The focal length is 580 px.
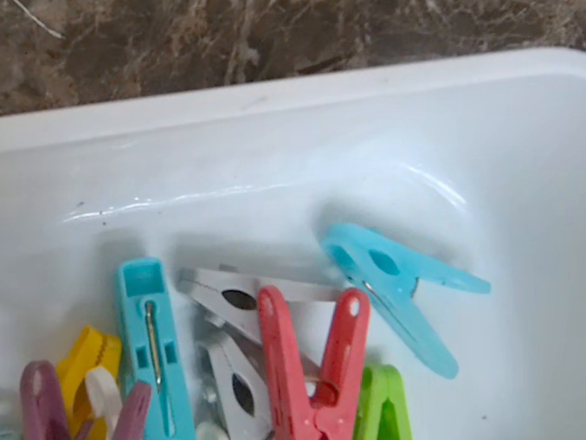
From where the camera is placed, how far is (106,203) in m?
0.154

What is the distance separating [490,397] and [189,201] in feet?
0.392

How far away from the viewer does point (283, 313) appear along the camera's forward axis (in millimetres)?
157

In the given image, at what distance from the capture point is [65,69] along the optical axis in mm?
155

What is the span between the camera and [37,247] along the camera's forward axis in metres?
0.146

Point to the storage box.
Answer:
(583, 184)

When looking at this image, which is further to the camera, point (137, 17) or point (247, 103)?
point (137, 17)

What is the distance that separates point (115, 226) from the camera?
156 mm

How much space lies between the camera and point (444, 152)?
0.646ft

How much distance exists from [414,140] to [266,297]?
67 millimetres

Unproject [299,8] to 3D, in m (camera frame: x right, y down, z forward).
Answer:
(0.001, -0.065, 0.193)

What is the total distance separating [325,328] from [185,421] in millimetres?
58

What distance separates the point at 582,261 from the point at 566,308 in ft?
0.054

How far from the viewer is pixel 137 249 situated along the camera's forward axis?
16.0 centimetres

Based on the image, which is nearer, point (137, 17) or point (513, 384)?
point (137, 17)

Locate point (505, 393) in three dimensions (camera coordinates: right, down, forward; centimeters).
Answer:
(6.5, 5.2, 22.0)

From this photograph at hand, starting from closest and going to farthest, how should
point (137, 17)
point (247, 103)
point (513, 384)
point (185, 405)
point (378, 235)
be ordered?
point (247, 103)
point (185, 405)
point (137, 17)
point (378, 235)
point (513, 384)

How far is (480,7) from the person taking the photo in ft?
0.751
